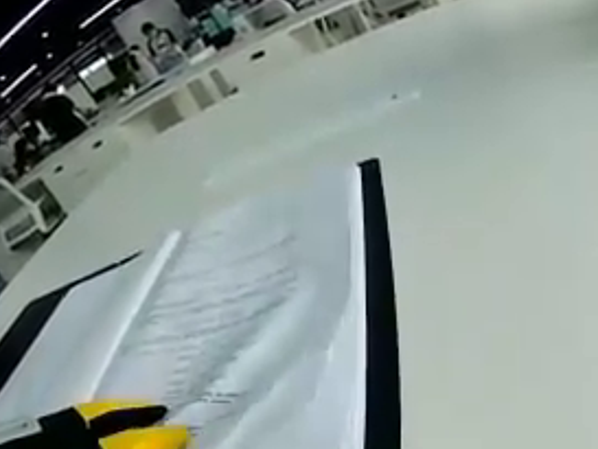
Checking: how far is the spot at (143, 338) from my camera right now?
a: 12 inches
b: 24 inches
a
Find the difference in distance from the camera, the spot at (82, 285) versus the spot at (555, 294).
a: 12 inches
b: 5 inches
a
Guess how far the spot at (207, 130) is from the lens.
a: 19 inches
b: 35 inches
b
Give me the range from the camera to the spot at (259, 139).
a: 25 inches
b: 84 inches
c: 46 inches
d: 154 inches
a
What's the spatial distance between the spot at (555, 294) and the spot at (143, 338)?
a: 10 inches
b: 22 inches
a
